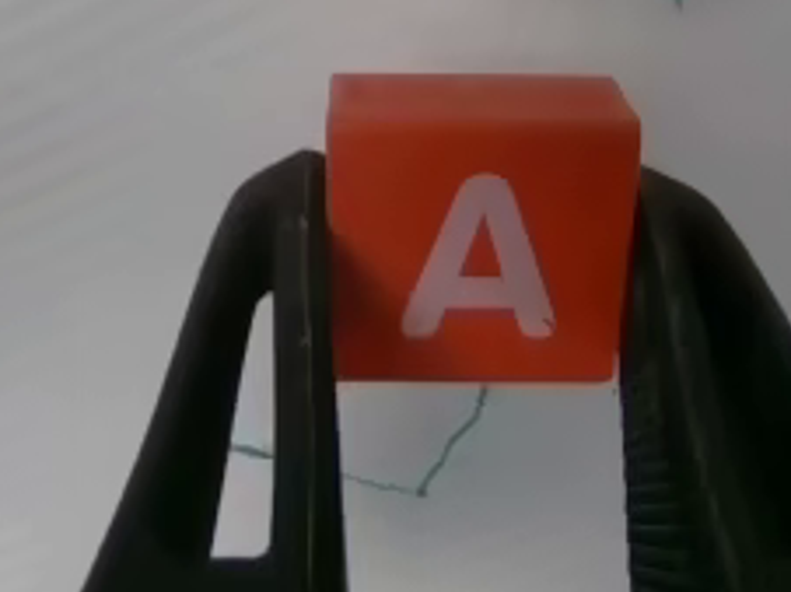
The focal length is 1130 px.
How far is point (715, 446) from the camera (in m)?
0.084
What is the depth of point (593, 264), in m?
0.111
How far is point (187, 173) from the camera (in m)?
0.168
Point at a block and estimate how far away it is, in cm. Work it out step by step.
Position in the image: (477, 159)
Opposite edges: (483, 75), (483, 380)
Apparent size = 380 - 75 = 305 px
Real size ≈ 3.1 cm
Distance = focal length · real size / apparent size = 1130 · 3.1 / 305 = 11.5 cm
